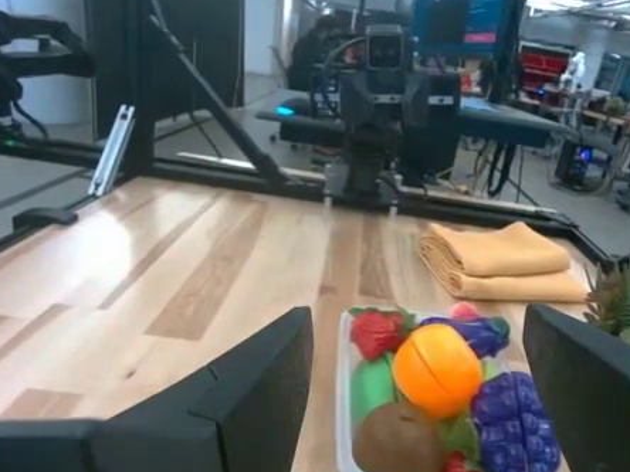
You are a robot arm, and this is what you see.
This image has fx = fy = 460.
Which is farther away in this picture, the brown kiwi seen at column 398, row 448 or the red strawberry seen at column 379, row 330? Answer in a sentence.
Between the brown kiwi seen at column 398, row 448 and the red strawberry seen at column 379, row 330, the more distant from the lens is the red strawberry.
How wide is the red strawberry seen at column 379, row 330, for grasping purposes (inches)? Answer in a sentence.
The real width of the red strawberry seen at column 379, row 330 is roughly 1.6 in.
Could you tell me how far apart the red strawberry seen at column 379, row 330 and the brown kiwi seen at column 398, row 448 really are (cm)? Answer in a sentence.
A string stretched from the red strawberry seen at column 379, row 330 to the brown kiwi seen at column 398, row 448 would measure 9.6 cm.
